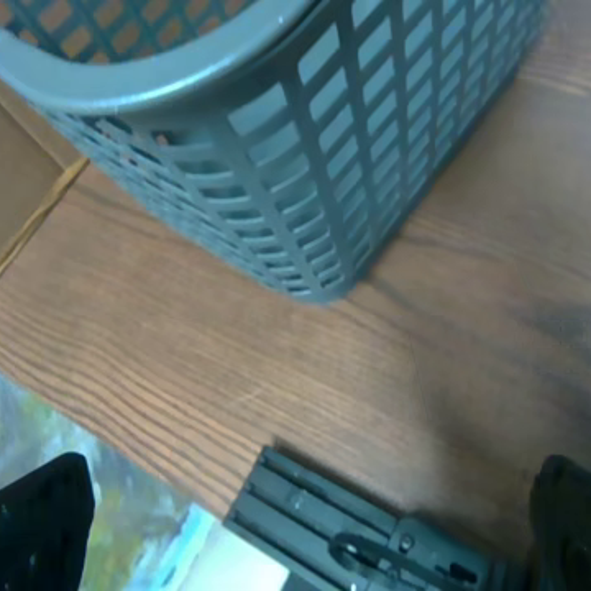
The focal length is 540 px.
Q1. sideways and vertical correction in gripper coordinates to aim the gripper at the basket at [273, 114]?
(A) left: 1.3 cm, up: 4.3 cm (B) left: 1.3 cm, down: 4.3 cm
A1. A

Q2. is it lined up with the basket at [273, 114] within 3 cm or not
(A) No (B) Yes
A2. A

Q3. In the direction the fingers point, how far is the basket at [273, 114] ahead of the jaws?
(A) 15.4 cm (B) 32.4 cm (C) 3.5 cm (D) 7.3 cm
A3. A

